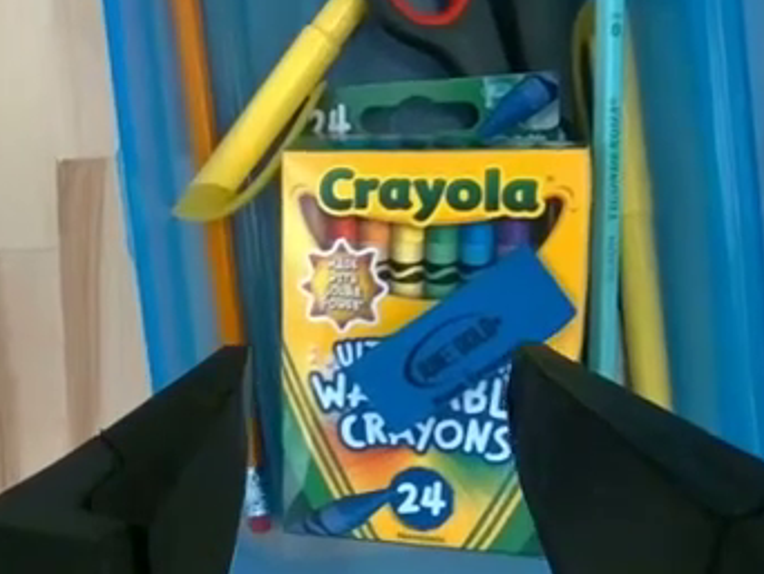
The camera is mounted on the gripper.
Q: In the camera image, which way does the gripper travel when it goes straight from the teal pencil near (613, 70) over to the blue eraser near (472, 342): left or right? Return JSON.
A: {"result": "left"}
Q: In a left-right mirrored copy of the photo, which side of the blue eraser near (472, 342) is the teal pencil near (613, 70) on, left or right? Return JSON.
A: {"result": "left"}
